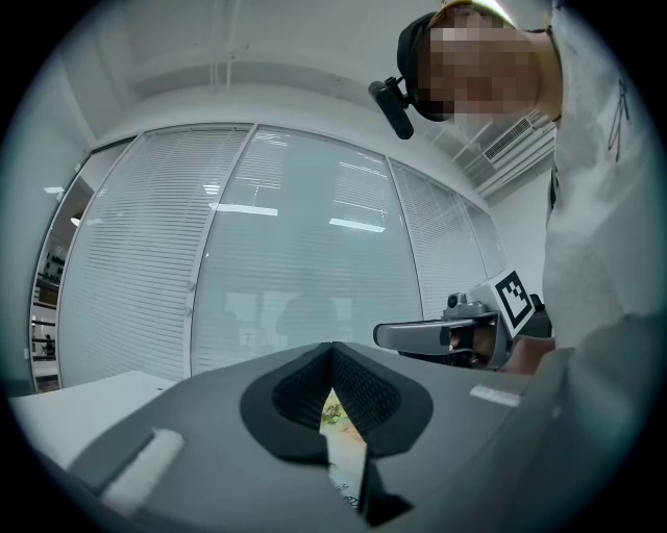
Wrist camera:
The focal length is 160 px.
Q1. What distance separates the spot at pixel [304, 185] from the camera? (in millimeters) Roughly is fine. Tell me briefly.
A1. Roughly 794 mm.

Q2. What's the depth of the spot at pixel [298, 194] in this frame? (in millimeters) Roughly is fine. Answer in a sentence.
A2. Its depth is about 765 mm.

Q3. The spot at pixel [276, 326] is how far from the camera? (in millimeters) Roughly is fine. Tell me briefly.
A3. Maybe 558 mm.

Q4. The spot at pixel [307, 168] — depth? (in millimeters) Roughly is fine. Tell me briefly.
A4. Somewhere near 844 mm.

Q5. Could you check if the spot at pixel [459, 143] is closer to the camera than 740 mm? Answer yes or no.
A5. no

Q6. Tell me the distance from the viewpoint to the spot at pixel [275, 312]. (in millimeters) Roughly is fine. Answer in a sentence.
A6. The camera is 573 mm from the spot at pixel [275, 312].

